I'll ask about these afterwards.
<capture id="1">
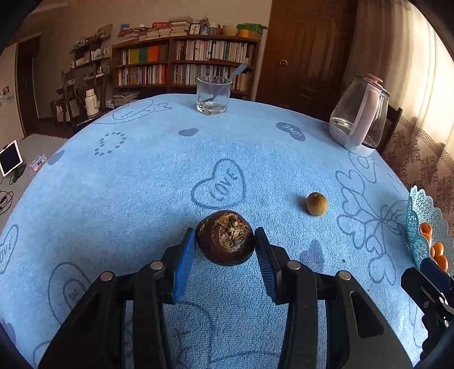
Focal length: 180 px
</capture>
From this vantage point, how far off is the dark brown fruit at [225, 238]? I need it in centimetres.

10.8

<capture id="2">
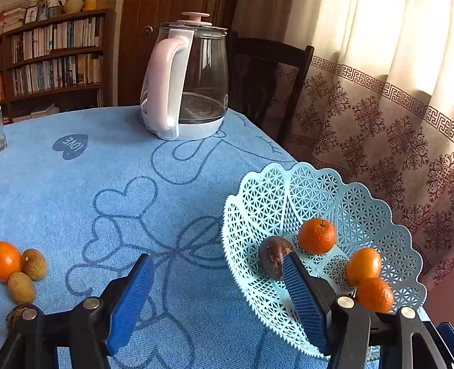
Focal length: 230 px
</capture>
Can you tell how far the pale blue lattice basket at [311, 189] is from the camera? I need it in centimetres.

26.3

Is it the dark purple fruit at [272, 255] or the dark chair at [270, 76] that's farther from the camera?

dark chair

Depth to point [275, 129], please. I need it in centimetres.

112.5

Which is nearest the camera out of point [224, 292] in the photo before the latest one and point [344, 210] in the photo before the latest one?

point [224, 292] in the photo before the latest one

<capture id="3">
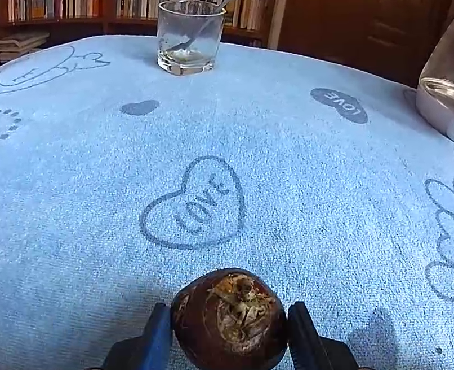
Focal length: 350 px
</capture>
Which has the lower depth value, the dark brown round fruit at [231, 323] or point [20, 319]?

dark brown round fruit at [231, 323]

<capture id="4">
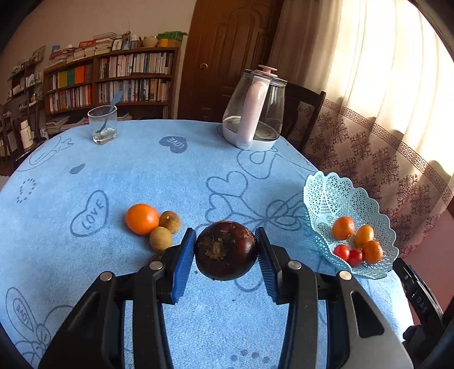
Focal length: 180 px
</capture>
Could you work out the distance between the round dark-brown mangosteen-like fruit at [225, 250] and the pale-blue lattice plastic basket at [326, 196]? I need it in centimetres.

27.1

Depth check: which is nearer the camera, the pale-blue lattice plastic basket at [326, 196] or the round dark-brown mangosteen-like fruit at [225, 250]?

round dark-brown mangosteen-like fruit

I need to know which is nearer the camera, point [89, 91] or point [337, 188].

point [337, 188]

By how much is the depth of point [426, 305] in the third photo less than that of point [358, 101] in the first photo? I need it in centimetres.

12.2

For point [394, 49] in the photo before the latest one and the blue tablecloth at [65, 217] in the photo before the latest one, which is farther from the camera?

point [394, 49] in the photo before the latest one

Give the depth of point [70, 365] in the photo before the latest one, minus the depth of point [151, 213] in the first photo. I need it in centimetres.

-3.8

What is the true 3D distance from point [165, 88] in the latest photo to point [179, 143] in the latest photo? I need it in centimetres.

132.8

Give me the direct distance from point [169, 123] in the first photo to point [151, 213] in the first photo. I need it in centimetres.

19.3

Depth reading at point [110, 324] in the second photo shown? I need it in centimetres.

6.1

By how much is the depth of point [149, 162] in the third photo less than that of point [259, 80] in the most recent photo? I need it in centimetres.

8.6

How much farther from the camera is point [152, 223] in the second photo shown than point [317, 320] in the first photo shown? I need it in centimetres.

17.9

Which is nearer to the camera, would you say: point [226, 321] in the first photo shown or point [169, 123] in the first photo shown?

point [226, 321] in the first photo shown

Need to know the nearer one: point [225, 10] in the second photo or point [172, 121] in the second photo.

point [172, 121] in the second photo

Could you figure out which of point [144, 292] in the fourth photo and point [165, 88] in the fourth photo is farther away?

point [165, 88] in the fourth photo

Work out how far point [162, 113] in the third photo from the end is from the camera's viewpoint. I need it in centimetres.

28.6

